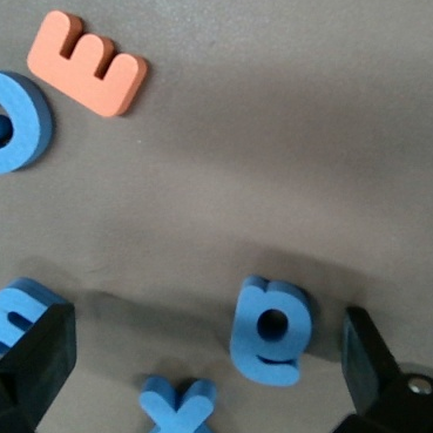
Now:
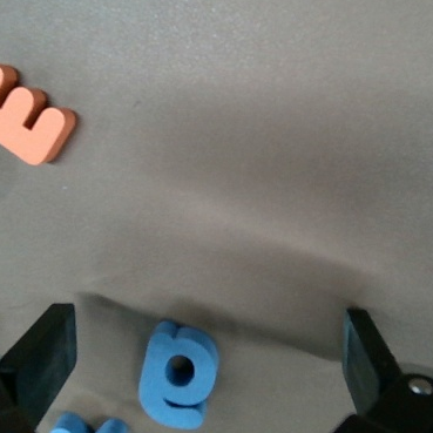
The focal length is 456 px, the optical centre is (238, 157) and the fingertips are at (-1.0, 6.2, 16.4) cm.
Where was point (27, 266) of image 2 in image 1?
[104, 228]
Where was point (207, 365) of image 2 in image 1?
[301, 317]
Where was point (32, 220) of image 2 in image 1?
[106, 178]
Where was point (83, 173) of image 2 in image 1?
[158, 124]
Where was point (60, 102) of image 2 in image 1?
[129, 50]
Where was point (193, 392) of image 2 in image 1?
[287, 347]
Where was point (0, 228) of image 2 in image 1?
[74, 189]
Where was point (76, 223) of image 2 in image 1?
[153, 178]
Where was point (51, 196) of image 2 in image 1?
[124, 151]
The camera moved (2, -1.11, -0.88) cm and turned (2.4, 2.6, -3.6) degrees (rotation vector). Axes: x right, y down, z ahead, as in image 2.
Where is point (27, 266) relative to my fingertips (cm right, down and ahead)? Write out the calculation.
Same point in image 1: (104, 228)
Lens distortion: small
Without the rotation = (104, 228) rotated by (-2.4, -2.6, 3.6) degrees = (75, 239)
Parallax in x = 75 - 27 = 48 px
Pixels from centre = 75 - 238 = -163 px
Depth = (focal length × move right - pixels from centre × move ahead) / parallax = (456 × 2 - (-163) × (-0.88)) / 48 = (912 - 143.44) / 48 = 768.56 / 48 = 16.0 cm
Right of the camera = (x - centre x) × depth / focal length = (27 - 238) × 16.0 / 456 = -7.4 cm
Down from the camera = (y - centre y) × depth / focal length = (266 - 157) × 16.0 / 456 = 3.8 cm
From the fingertips = (right, down, depth) - fingertips = (-7.4, 3.8, 16.0) - (-1.0, 6.2, 16.4) = (-6.4, -2.4, -0.4) cm
Between the fingers? no
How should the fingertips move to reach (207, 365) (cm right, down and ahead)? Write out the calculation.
Same point in image 1: (301, 317)
Lens distortion: small
Without the rotation = (301, 317) rotated by (-2.4, -2.6, 3.6) degrees = (270, 341)
Parallax in x = 270 - 207 = 63 px
Pixels from centre = 270 - 238 = 32 px
Depth = (focal length × move right - pixels from centre × move ahead) / parallax = (456 × 2 - 32 × (-0.88)) / 63 = (912 - (-28.16)) / 63 = 940.16 / 63 = 14.9 cm
Right of the camera = (x - centre x) × depth / focal length = (207 - 238) × 14.9 / 456 = -1.0 cm
Down from the camera = (y - centre y) × depth / focal length = (365 - 157) × 14.9 / 456 = 6.8 cm
From the fingertips = (right, down, depth) - fingertips = (-1.0, 6.8, 14.9) - (-1.0, 6.2, 16.4) = (0.0, 0.6, -1.5) cm
Between the fingers? yes
